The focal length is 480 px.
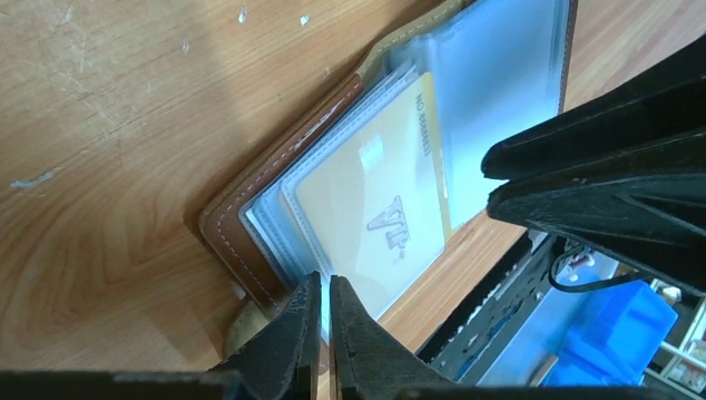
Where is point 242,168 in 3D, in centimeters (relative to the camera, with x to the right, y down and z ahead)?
(-2.8, -0.8, 11.9)

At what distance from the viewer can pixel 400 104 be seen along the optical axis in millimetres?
137

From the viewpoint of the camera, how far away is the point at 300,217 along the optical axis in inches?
5.07

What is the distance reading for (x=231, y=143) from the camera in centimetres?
11.3

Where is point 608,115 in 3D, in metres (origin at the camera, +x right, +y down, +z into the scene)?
(0.076, -0.025, 0.148)

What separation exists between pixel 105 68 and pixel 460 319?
28.7 centimetres

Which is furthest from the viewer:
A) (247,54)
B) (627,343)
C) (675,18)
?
(627,343)

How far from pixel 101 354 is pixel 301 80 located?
8.2 centimetres

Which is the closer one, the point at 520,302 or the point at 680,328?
the point at 520,302

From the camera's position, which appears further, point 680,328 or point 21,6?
point 680,328

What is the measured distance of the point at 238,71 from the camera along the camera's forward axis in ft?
0.35

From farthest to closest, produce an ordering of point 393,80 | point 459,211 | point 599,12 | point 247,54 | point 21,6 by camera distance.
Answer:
point 599,12 → point 459,211 → point 393,80 → point 247,54 → point 21,6

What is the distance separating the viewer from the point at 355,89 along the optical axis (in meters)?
0.13

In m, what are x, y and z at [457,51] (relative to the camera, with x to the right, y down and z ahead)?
(0.031, -0.044, 0.147)

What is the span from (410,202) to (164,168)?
0.285 feet

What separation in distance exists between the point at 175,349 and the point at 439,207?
0.345ft

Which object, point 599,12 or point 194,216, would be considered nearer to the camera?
point 194,216

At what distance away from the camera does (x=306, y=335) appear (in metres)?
0.10

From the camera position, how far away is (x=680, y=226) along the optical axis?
151mm

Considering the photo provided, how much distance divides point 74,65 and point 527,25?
5.51 inches

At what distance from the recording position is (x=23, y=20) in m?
0.07

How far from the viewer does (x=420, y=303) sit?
246mm

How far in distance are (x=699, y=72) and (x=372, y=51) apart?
0.09 metres
